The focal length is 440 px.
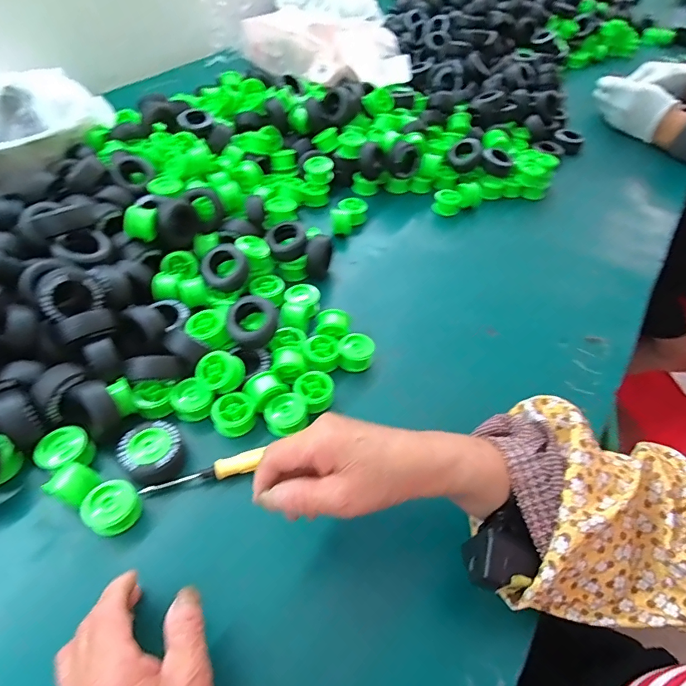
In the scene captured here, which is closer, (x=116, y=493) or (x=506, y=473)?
(x=506, y=473)

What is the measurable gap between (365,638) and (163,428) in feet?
0.739

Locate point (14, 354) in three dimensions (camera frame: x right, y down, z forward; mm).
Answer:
(-270, 10, 371)

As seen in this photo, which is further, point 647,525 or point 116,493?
point 116,493

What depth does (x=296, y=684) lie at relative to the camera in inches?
11.65

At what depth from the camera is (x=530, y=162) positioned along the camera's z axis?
2.159 feet

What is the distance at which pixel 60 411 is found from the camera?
369 mm

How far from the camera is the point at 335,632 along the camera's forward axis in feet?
1.036

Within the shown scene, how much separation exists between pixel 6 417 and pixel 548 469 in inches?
15.48

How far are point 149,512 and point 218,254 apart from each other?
0.839 feet

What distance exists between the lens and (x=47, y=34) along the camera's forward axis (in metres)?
0.837

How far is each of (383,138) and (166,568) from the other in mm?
577

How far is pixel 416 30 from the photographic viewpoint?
3.185 feet

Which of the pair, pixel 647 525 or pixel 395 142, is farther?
pixel 395 142

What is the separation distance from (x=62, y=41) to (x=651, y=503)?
3.710 feet

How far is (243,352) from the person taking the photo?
0.425 m

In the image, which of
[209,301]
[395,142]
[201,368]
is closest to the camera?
[201,368]

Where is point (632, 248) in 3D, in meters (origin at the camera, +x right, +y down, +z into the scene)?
(0.421, -0.136, 0.634)

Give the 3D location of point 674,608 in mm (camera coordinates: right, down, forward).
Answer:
(201, 162, 260)

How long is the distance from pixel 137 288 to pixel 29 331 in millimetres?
99

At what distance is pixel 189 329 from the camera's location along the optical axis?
0.417 metres

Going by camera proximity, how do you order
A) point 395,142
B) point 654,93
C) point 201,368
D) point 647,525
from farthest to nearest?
point 654,93, point 395,142, point 201,368, point 647,525

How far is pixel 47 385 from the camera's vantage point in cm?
35.9
